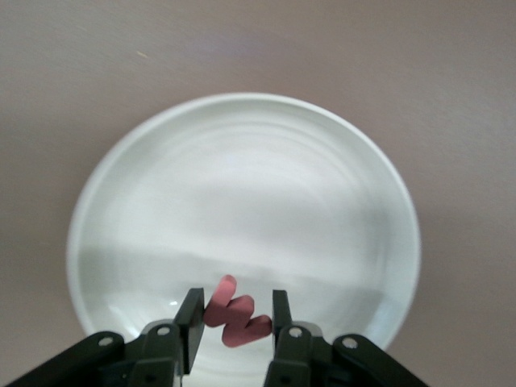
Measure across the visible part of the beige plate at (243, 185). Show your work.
True size ≈ 18.9 cm
Opposite edges: (74, 212), (416, 223)
Size in pixels = √((416 - 74)² + (223 - 212)²) = 342 px
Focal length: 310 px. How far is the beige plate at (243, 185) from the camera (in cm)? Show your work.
Depth = focal length · true size / size in pixels = 310 · 18.9 / 342 = 17.1 cm
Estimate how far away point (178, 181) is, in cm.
18.3
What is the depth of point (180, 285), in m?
0.198
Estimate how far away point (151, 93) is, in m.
0.178
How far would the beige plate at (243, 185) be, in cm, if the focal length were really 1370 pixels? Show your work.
Depth = focal length · true size / size in pixels = 1370 · 18.9 / 342 = 75.7 cm
